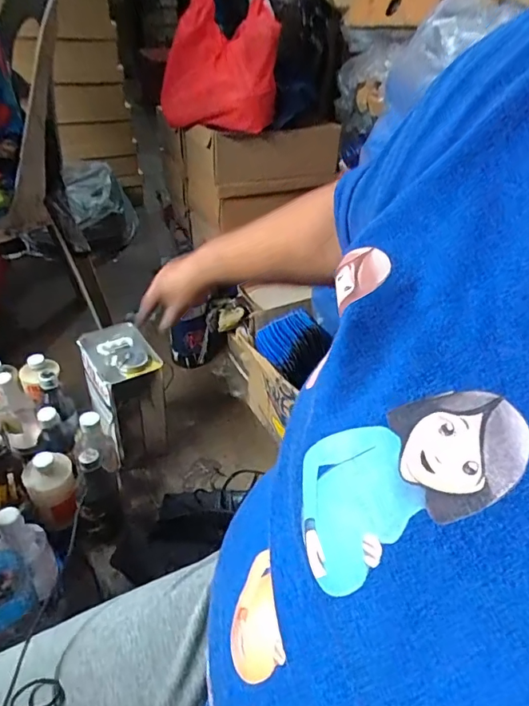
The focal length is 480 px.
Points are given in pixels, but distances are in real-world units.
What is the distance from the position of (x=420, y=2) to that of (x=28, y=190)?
30.11 inches

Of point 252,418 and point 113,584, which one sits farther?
point 252,418

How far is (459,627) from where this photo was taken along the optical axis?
0.14 meters

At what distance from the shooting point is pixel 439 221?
0.665 feet

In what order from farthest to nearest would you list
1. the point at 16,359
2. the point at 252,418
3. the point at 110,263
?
the point at 110,263 > the point at 16,359 > the point at 252,418

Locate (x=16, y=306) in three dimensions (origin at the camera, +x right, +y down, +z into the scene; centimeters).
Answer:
(-85.3, -15.9, 166.3)

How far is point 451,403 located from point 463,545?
0.05 metres

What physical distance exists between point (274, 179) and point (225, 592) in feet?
3.23

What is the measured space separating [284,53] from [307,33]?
106 millimetres

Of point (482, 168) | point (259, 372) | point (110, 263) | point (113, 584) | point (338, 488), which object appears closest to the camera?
point (338, 488)

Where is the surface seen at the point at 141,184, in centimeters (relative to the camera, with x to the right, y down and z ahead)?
(-45.7, -62.4, 179.4)

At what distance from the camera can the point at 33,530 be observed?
2.298 feet

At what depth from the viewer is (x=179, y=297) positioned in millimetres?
565

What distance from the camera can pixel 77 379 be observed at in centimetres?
118.9

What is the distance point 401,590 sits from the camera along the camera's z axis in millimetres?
146

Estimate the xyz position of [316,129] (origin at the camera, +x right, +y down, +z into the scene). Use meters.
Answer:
(0.114, -0.489, 1.062)

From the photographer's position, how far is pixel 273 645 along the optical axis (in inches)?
7.57

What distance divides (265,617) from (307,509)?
60 mm

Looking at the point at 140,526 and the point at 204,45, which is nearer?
the point at 140,526

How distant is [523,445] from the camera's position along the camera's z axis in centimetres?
15.4

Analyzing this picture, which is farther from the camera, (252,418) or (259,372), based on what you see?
(252,418)

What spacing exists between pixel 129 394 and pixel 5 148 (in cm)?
52.6

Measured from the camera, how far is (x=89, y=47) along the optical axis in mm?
1541
